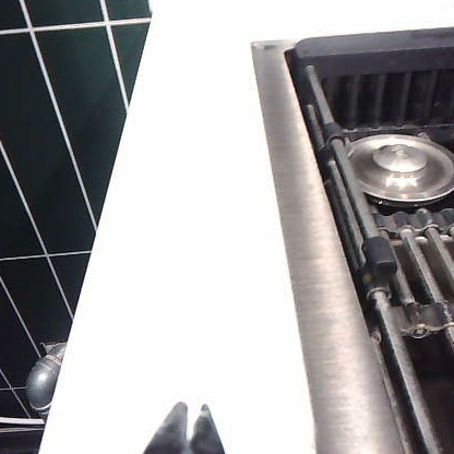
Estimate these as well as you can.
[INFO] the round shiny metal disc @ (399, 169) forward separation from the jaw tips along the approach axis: 25.6 cm.
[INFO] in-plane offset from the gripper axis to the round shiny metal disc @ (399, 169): 11.7 cm to the right and 5.5 cm down.
